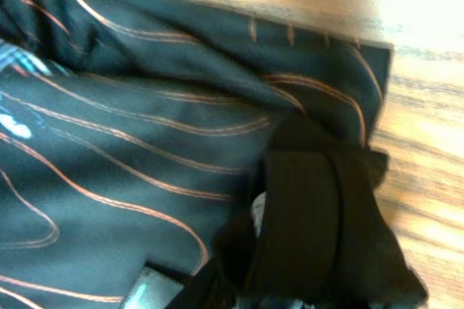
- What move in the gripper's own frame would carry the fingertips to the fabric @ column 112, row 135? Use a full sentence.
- To touch the fabric @ column 112, row 135, the robot must shift its gripper 0.056 m to the left, 0.029 m up and 0.036 m forward.
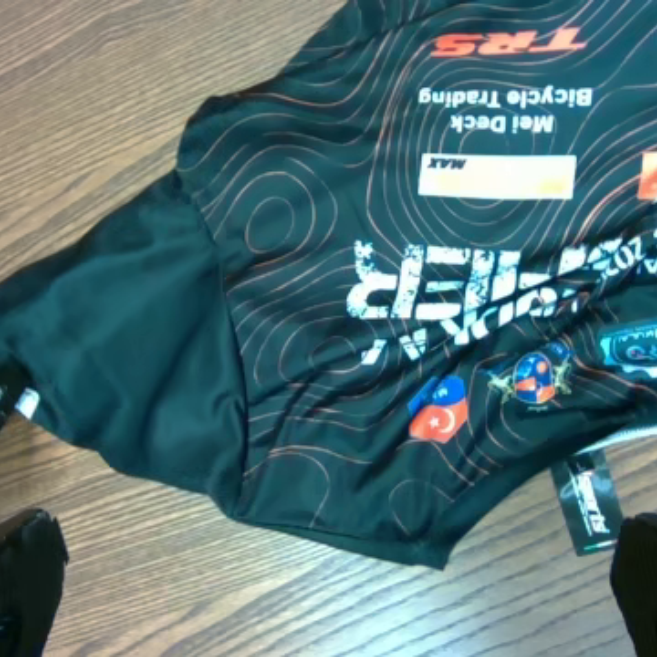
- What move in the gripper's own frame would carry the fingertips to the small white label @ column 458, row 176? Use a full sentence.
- To touch the small white label @ column 458, row 176, the robot must shift its gripper 0.070 m to the right, 0.007 m up and 0.285 m forward.
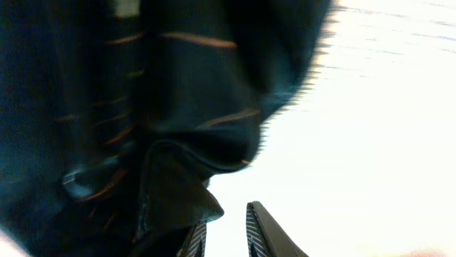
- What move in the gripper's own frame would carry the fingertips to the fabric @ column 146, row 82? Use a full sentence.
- To touch the fabric @ column 146, row 82, the robot must shift its gripper 0.032 m to the left, 0.049 m up and 0.021 m forward.
